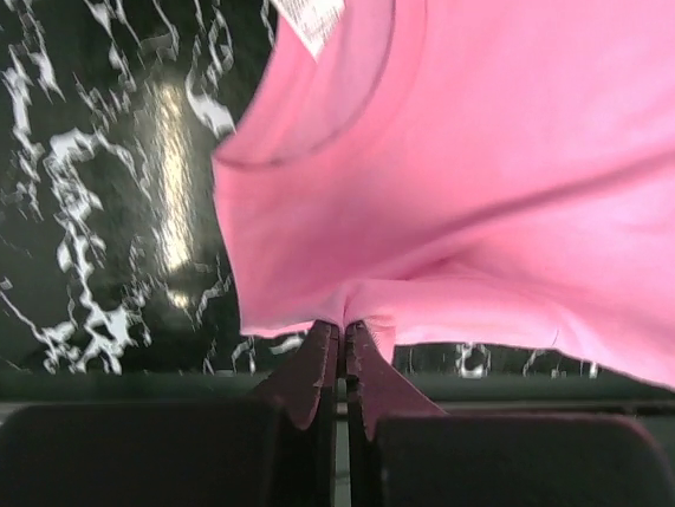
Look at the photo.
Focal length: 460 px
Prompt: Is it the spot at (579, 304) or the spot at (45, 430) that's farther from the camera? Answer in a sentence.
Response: The spot at (579, 304) is further away.

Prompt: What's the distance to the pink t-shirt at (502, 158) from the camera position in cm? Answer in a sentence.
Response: The depth is 29.0 cm.

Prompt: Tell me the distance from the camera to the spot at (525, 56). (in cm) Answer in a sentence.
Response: I'd say 27.1 cm.

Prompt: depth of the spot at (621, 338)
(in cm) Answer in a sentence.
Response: It's 32.4 cm away.

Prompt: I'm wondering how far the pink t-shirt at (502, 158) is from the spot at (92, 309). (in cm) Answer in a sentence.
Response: The distance is about 27.9 cm.

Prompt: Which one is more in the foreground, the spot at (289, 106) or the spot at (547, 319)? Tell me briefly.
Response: The spot at (289, 106), by the look of it.

